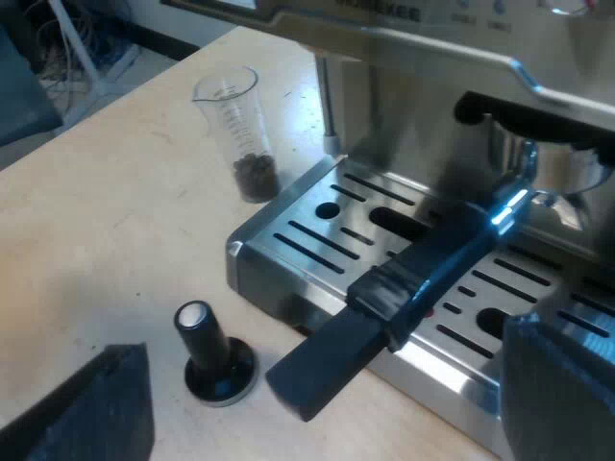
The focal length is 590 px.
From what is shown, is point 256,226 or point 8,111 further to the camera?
point 8,111

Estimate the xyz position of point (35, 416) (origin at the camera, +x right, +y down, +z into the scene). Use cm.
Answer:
(-3.6, 2.3, 7.7)

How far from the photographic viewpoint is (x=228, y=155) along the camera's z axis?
0.51 metres

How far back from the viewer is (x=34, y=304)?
49.2 centimetres

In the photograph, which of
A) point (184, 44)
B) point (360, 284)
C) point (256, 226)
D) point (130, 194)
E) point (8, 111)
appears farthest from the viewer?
point (184, 44)

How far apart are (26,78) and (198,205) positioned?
100.1cm

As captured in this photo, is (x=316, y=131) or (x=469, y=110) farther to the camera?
(x=316, y=131)

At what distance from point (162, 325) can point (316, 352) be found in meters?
0.26

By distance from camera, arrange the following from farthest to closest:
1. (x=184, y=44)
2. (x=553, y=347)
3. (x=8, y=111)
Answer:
(x=184, y=44), (x=8, y=111), (x=553, y=347)

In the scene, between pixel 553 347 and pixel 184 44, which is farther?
pixel 184 44

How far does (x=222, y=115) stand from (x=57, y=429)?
16.56 inches

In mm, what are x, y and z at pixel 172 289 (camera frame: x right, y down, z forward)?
(-117, 39, 480)

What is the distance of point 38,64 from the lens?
1.50 metres

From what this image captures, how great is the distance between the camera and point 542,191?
0.27m

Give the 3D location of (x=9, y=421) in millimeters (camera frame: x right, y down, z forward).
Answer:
(-215, 126, 414)

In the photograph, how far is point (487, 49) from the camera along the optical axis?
0.630 feet

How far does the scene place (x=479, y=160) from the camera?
0.38 meters

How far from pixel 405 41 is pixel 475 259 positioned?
0.318ft

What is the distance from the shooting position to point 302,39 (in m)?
0.25

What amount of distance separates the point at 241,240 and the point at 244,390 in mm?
106

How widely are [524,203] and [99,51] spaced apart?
7.882 feet

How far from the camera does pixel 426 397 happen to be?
345 mm

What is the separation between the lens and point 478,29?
7.47 inches
